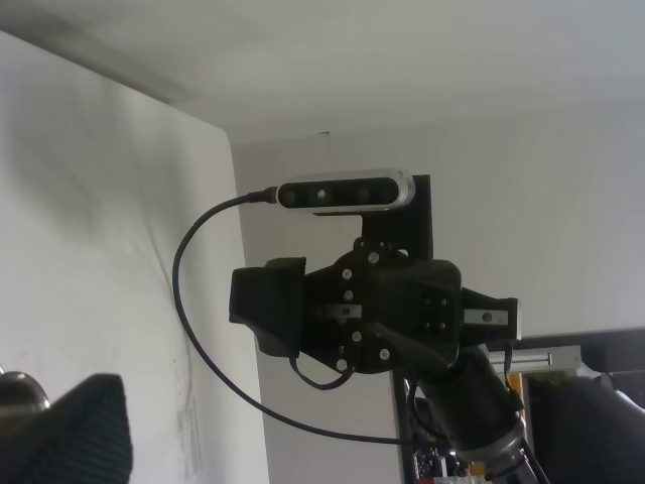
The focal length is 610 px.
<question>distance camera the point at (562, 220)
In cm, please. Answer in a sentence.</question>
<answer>The point at (562, 220) sits 83.5 cm from the camera.</answer>
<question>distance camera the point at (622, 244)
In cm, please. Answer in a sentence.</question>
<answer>The point at (622, 244) sits 83.4 cm from the camera.</answer>
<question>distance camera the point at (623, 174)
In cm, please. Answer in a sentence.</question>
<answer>The point at (623, 174) sits 82.3 cm from the camera.</answer>
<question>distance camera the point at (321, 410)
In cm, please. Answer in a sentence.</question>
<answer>The point at (321, 410) sits 86.0 cm from the camera.</answer>
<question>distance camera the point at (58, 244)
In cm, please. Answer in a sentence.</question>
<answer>The point at (58, 244) sits 36.1 cm from the camera.</answer>
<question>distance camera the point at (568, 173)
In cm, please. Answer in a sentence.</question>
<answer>The point at (568, 173) sits 82.7 cm from the camera.</answer>
